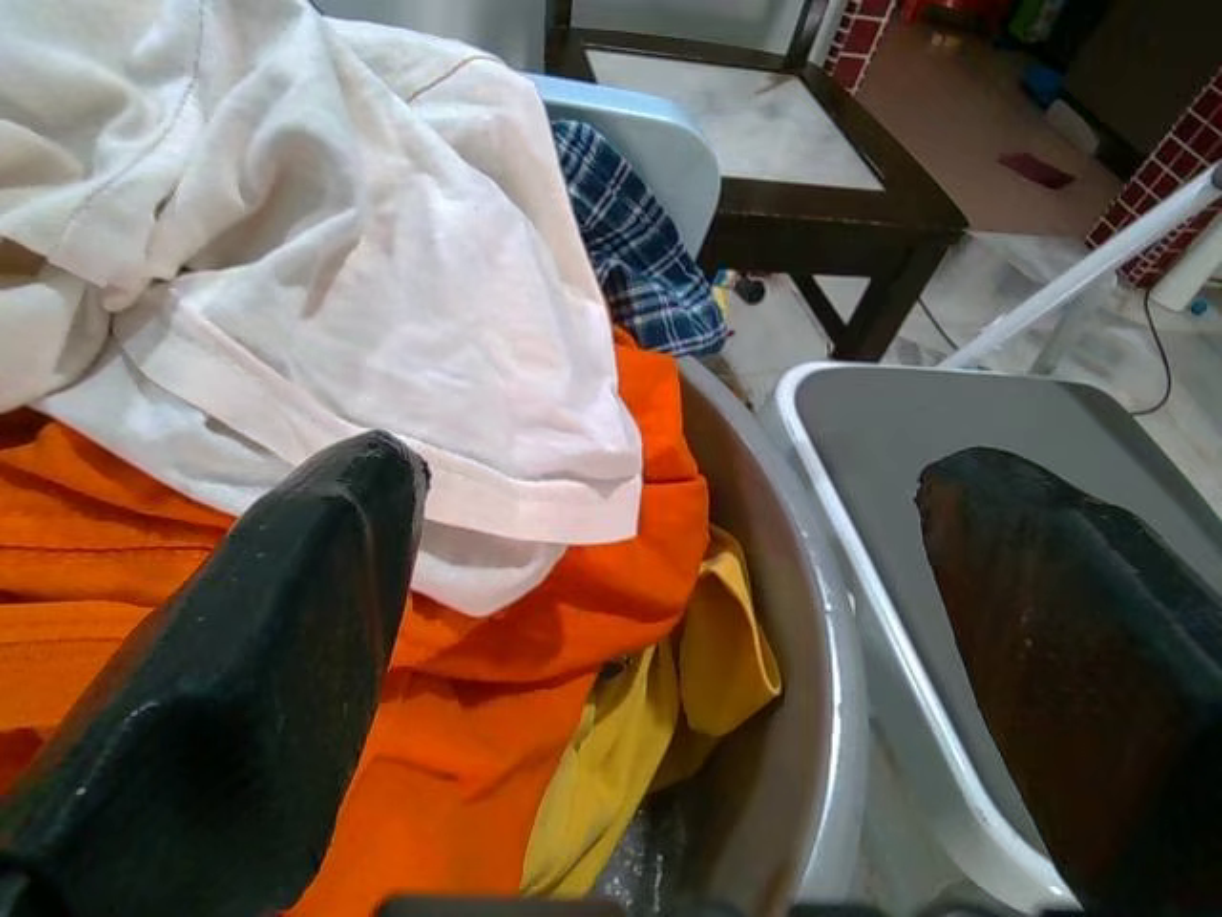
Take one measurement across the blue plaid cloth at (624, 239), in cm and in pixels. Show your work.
Real span ≈ 10.8 cm
Edges: (555, 122), (691, 353)
Apparent span = √((691 − 555)² + (353 − 122)²) = 268 px
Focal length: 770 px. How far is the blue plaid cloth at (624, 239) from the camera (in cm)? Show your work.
Depth = focal length × real span ÷ apparent span = 770 × 10.8 ÷ 268 = 31.0 cm
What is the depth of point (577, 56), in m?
0.880
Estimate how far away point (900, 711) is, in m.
0.440
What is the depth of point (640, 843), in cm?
28.5
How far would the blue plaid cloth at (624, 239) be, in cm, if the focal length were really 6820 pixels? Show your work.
Depth = focal length × real span ÷ apparent span = 6820 × 10.8 ÷ 268 = 274.8 cm
